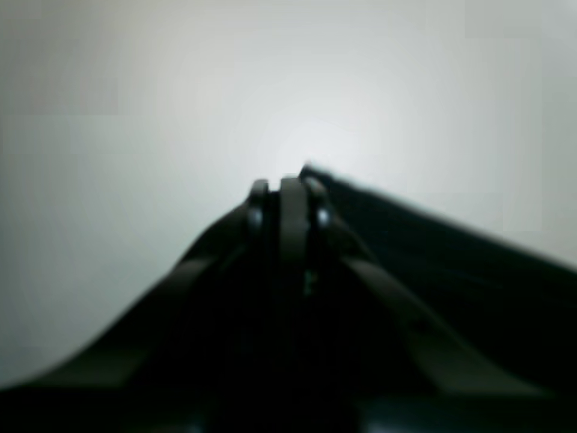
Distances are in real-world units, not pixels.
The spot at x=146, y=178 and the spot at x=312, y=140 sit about four inches from each other.
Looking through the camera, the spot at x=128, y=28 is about nine inches away.
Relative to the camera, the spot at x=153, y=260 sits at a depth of eight inches.
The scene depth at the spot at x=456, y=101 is nine inches.
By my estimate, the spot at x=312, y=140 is nine inches from the camera.
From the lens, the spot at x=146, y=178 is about eight inches away.
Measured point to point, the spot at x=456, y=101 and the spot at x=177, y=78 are eight inches apart.
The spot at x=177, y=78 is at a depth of nine inches.
